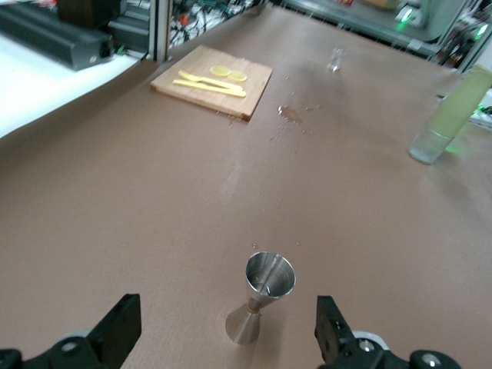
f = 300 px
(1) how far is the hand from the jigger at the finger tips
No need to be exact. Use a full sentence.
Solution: The distance from the fingertips to the jigger is 15 cm.
